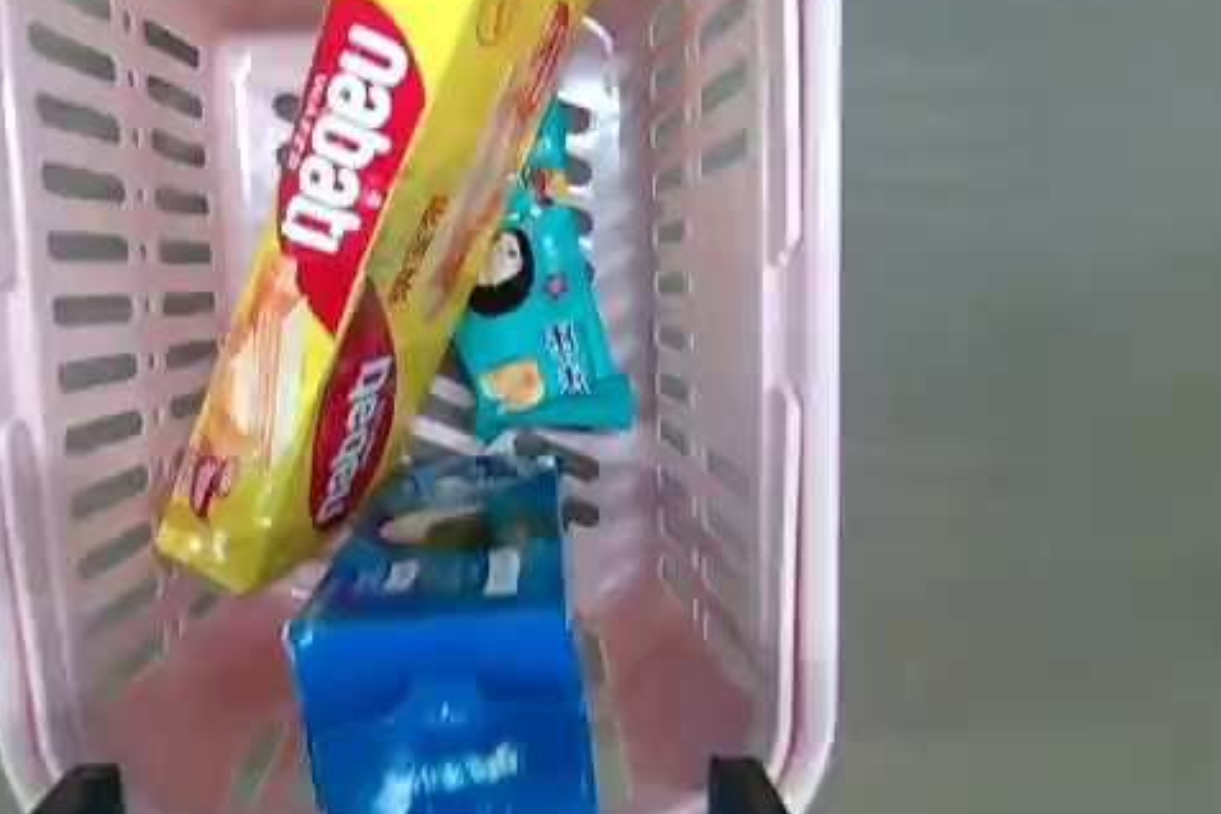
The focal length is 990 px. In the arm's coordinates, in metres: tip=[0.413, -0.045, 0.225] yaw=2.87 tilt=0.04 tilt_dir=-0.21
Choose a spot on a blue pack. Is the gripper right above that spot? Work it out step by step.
Blue pack: at (433, 656)
Where the gripper would land: (447, 661)
Error right in the image ~ -0.002 m
Error up in the image ~ 0.001 m
Image right, in the arm's axes = (cos(yaw), sin(yaw)) = (cos(2.87), sin(2.87)) = (-0.963, 0.268)
Image up, in the arm's axes = (-sin(yaw), cos(yaw)) = (-0.268, -0.963)
Move = error right * image right + error up * image up = -0.002 * (-0.963, 0.268) + 0.001 * (-0.268, -0.963) = (0.002, -0.001) m
New position = tip + move = (0.413, -0.045) + (0.002, -0.001) = (0.415, -0.046) m
Distance to move = sqrt(0.002**2 + (-0.001)**2) = 0.002 m
Lined up (within 0.02 m)? 0.002 < 0.02, so yes
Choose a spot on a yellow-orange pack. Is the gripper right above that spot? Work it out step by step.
Yellow-orange pack: at (451, 19)
Where the gripper would land: (447, 661)
Error right in the image ~ -0.001 m
Error up in the image ~ 0.139 m
Image right, in the arm's axes = (cos(yaw), sin(yaw)) = (cos(2.87), sin(2.87)) = (-0.963, 0.268)
Image up, in the arm's axes = (-sin(yaw), cos(yaw)) = (-0.268, -0.963)
Move = error right * image right + error up * image up = -0.001 * (-0.963, 0.268) + 0.139 * (-0.268, -0.963) = (-0.036, -0.134) m
New position = tip + move = (0.413, -0.045) + (-0.036, -0.134) = (0.377, -0.179) m
Distance to move = sqrt((-0.036)**2 + (-0.134)**2) = 0.139 m
Lined up (within 0.02 m)? 0.139 >= 0.02, so no
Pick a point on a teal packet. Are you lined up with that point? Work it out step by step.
Teal packet: at (531, 336)
Where the gripper would land: (447, 661)
Error right in the image ~ 0.018 m
Error up in the image ~ 0.061 m
Image right, in the arm's axes = (cos(yaw), sin(yaw)) = (cos(2.87), sin(2.87)) = (-0.963, 0.268)
Image up, in the arm's axes = (-sin(yaw), cos(yaw)) = (-0.268, -0.963)
Move = error right * image right + error up * image up = 0.018 * (-0.963, 0.268) + 0.061 * (-0.268, -0.963) = (-0.034, -0.054) m
New position = tip + move = (0.413, -0.045) + (-0.034, -0.054) = (0.379, -0.099) m
Distance to move = sqrt((-0.034)**2 + (-0.054)**2) = 0.064 m
Lined up (within 0.02 m)? 0.064 >= 0.02, so no
